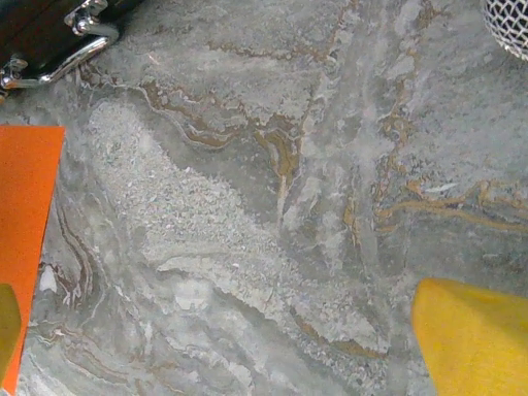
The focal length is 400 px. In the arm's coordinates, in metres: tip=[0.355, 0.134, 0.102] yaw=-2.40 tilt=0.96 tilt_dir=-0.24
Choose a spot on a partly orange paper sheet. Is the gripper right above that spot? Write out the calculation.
Partly orange paper sheet: at (7, 163)
Spot straight below the gripper: (351, 288)
Gap right in the image ≈ -0.290 m
Gap up in the image ≈ 0.103 m
Image right, in the arm's axes = (cos(yaw), sin(yaw)) = (cos(-2.40), sin(-2.40)) = (-0.737, -0.675)
Image up, in the arm's axes = (-sin(yaw), cos(yaw)) = (0.675, -0.737)
Move = gap right × image right + gap up × image up = -0.290 × (-0.737, -0.675) + 0.103 × (0.675, -0.737) = (0.283, 0.120) m
New position = tip + move = (0.355, 0.134) + (0.283, 0.120) = (0.638, 0.254) m
Distance to move = √(0.283² + 0.120²) = 0.307 m
Lined up (within 0.02 m)? 0.307 ≥ 0.02, so no
